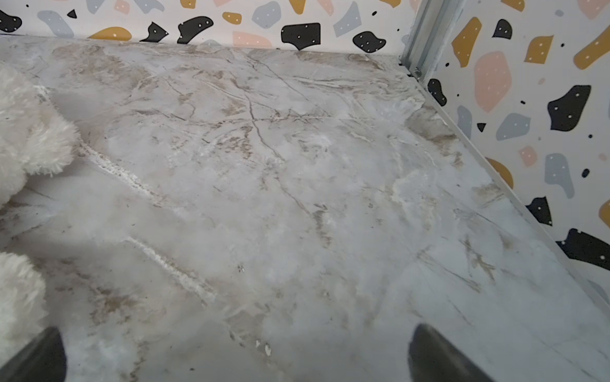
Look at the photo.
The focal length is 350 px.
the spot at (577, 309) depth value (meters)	0.26
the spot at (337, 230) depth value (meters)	0.26
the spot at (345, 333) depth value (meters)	0.21
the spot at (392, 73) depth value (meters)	0.45
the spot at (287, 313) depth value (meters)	0.21
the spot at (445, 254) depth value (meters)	0.27
